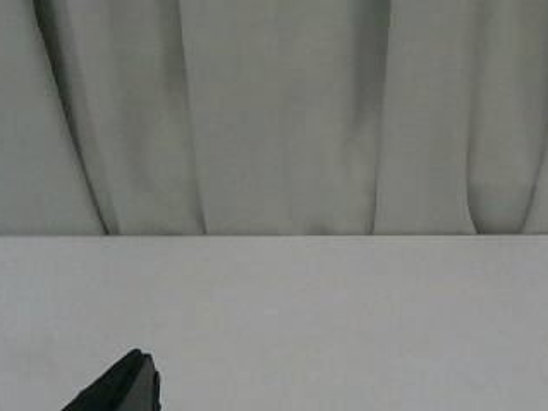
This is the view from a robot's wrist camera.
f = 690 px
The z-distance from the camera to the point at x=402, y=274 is 21.3 in.
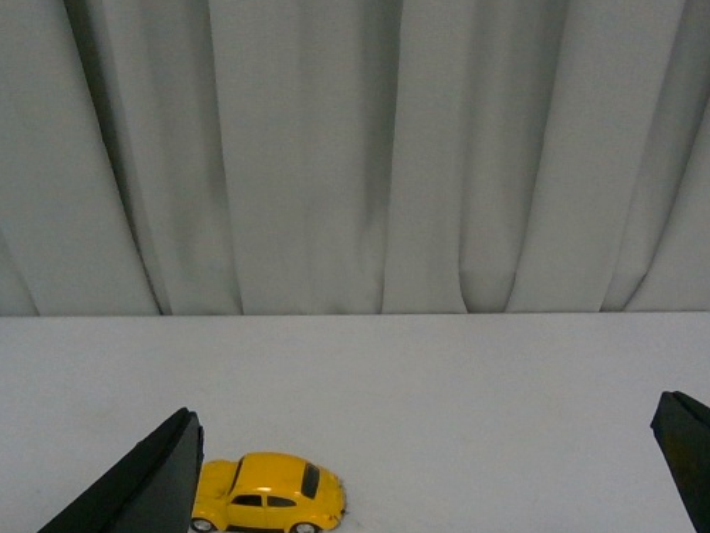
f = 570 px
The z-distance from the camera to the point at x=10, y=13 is 16.6 in.
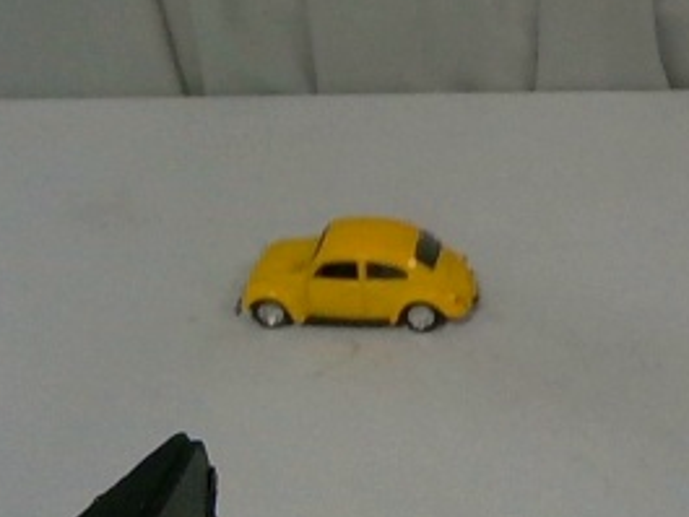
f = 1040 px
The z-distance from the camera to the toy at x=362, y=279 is 19.0 in.
